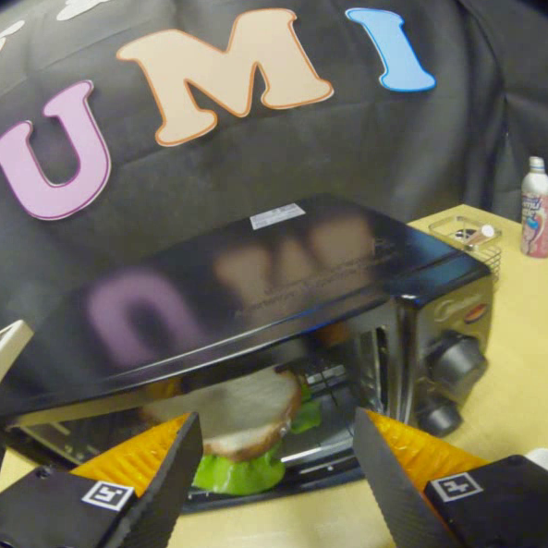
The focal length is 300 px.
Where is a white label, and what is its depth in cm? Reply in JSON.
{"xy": [276, 216], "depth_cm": 26.7}
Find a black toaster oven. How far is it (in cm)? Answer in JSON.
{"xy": [253, 324], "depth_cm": 12.9}
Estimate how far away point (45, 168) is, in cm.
42.9
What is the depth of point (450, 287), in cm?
11.6
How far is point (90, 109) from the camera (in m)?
0.38
